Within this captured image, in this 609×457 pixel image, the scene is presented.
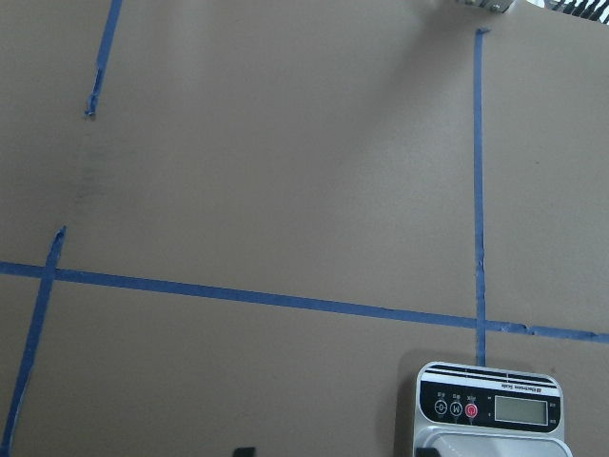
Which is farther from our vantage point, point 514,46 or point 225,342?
point 514,46

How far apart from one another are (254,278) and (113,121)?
198 millimetres

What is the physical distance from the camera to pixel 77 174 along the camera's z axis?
397 millimetres

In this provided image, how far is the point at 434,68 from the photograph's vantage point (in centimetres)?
49.9

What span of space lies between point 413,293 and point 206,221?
21.1 cm

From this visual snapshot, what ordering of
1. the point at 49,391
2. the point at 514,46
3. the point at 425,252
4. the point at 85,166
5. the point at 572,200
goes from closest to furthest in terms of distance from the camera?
the point at 49,391, the point at 85,166, the point at 425,252, the point at 572,200, the point at 514,46

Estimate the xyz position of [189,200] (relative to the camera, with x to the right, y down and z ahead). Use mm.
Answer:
(-107, -29, 412)

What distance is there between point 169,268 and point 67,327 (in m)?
0.094

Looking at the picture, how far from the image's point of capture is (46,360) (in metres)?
0.359

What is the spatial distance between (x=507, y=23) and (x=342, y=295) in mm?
394

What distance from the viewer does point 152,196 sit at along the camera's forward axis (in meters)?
0.406

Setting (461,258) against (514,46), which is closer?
(461,258)

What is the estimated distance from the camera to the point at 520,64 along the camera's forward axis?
1.722 feet

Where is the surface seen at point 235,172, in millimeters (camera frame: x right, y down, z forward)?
(-67, -56, 426)

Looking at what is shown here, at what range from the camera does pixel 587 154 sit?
20.19 inches

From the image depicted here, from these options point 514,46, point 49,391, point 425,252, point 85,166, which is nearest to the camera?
point 49,391

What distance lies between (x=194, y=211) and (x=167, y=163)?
0.053 m

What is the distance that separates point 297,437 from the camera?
0.382 metres

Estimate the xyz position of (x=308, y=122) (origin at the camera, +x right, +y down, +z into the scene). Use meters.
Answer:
(0.004, -0.111, 0.454)

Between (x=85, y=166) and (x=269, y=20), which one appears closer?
(x=85, y=166)

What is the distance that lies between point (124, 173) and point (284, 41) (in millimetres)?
217

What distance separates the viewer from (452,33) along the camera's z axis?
1.691 feet

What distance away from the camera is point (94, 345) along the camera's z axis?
1.208ft
